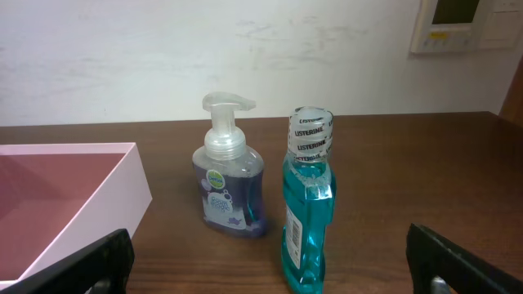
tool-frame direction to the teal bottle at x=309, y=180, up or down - down
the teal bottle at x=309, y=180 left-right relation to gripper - right
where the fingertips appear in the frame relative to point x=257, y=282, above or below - above
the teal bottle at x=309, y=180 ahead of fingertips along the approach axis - 0.091 m
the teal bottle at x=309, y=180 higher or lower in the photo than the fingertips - higher
